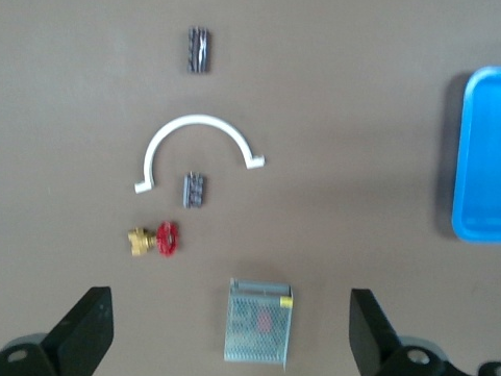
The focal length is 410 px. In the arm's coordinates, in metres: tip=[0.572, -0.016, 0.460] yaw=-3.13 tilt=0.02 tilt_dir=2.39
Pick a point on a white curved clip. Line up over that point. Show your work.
White curved clip: pixel (254, 161)
Going straight down, the gripper lands at: (244, 167)
Error right in the image ≈ 0.015 m
Error up in the image ≈ 0.011 m
Image right, in the arm's axes = (cos(yaw), sin(yaw)) = (cos(-3.13), sin(-3.13)) = (-1.000, -0.012)
Image up, in the arm's axes = (-sin(yaw), cos(yaw)) = (0.012, -1.000)
Move = error right × image right + error up × image up = 0.015 × (-1.000, -0.012) + 0.011 × (0.012, -1.000) = (-0.015, -0.011) m
Goal = tip + move = (0.572, -0.016) + (-0.015, -0.011) = (0.557, -0.027) m
Length of the move = √((-0.015)² + (-0.011)²) = 0.019 m
Lined up before moving (within 0.02 m)? 0.019 < 0.02, so yes
